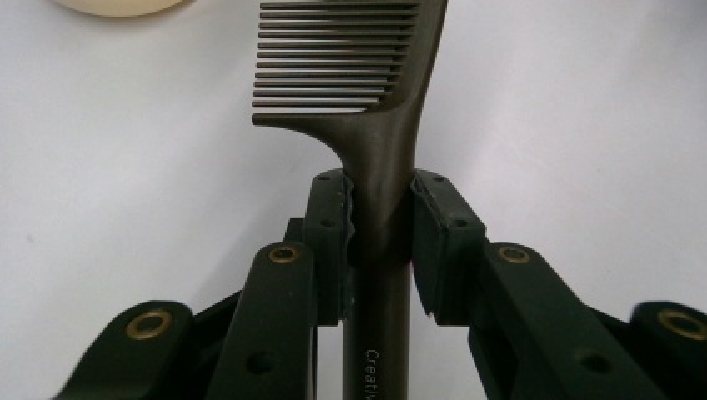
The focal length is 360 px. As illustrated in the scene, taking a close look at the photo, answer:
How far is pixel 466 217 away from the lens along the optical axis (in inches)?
3.17

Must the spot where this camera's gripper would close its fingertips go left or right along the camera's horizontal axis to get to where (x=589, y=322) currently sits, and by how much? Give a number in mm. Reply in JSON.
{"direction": "right", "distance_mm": 27}

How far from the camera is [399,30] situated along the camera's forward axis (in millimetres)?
97

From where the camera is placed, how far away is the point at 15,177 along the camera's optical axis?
150mm

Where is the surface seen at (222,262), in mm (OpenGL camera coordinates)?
(-54, -26, -148)

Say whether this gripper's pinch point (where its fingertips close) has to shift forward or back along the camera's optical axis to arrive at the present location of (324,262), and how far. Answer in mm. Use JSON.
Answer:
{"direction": "back", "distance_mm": 34}

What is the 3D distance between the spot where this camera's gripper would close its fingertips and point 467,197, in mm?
67

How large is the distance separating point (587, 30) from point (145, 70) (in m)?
0.225

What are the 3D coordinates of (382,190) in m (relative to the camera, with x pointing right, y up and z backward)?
(0.008, 0.002, -0.096)

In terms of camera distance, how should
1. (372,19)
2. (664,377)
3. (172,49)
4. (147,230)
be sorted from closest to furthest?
(664,377) < (372,19) < (147,230) < (172,49)

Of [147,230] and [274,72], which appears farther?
[147,230]

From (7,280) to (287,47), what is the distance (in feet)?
0.473

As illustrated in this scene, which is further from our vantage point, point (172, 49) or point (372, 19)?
point (172, 49)

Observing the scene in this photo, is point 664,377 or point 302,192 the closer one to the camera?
point 664,377

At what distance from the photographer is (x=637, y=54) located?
0.628 ft

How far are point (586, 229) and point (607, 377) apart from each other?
14.0 cm

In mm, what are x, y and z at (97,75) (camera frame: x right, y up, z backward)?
(-117, 57, -164)

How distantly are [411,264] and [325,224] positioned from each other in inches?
1.30

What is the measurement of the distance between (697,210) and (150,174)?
25.3cm

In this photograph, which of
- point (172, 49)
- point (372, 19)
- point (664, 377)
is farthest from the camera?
point (172, 49)

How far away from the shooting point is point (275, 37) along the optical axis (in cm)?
9.5

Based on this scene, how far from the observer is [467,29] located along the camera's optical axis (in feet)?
0.611

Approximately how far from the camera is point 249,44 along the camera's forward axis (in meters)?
0.174

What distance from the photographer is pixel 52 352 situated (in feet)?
0.443

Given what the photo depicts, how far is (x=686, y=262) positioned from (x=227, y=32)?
9.47 inches

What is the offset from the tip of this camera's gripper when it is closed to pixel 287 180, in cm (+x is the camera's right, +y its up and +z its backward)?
(-3.9, 1.0, -4.7)

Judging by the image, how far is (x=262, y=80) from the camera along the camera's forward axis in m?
0.097
